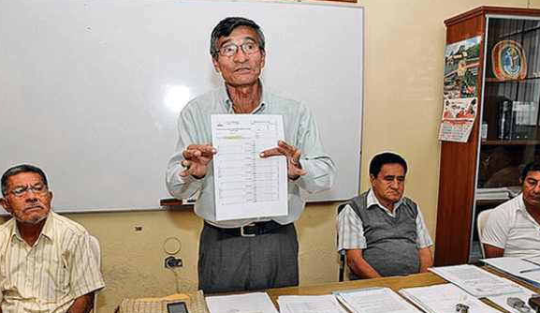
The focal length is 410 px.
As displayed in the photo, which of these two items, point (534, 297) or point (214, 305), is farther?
point (214, 305)

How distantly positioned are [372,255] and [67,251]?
1461mm

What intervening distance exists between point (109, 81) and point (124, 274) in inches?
48.2

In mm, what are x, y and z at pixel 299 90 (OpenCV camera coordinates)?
(191, -434, 2717)

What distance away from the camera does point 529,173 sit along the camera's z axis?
2.34 metres

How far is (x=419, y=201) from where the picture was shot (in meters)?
3.05

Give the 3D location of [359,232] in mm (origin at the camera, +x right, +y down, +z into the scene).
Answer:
(469, 398, 2168)

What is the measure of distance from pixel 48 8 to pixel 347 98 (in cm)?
191

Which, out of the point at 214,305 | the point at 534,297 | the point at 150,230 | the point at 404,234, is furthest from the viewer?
the point at 150,230

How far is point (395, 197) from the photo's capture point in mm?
2193

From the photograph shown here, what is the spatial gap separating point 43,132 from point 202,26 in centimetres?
114

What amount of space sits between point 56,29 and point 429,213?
2.77 m

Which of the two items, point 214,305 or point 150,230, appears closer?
point 214,305

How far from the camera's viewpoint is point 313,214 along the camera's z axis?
287 cm

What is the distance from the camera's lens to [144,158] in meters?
2.57

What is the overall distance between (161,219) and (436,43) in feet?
7.35

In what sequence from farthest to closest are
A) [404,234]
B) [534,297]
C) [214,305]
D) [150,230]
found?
[150,230] → [404,234] → [214,305] → [534,297]

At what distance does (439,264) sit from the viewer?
119 inches

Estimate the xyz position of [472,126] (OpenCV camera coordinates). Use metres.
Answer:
(1.29, -0.19, 2.65)

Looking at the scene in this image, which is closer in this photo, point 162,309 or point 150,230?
point 162,309

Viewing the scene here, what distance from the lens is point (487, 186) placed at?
285cm

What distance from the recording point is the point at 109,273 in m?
2.64

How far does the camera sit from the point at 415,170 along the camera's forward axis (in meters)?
3.01
